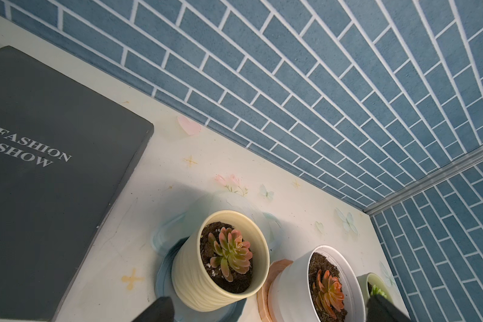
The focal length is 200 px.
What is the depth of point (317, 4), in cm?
35.3
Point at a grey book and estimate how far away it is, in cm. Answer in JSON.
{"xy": [68, 142], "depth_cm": 25.8}
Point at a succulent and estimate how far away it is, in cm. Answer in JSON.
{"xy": [232, 251], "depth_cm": 25.6}
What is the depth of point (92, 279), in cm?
23.6
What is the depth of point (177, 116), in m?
0.453
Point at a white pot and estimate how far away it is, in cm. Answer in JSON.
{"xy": [291, 307], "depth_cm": 29.1}
